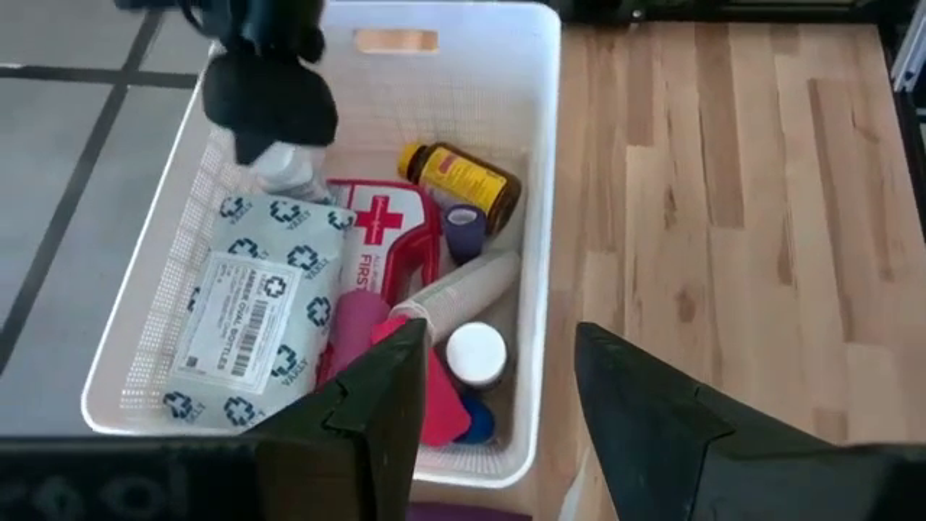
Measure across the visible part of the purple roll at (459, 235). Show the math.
Physical span ~ 4.1 cm
Endpoints: (444, 235), (485, 235)
Span in the image = 485 - 444 = 41 px
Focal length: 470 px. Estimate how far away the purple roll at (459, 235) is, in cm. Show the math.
Depth = focal length * physical span / span in the image = 470 * 4.1 / 41 = 47.0 cm
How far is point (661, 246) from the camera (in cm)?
53.6
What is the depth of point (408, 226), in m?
0.47
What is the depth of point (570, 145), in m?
0.59
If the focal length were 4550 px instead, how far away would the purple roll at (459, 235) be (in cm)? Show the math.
Depth = focal length * physical span / span in the image = 4550 * 4.1 / 41 = 455.0 cm
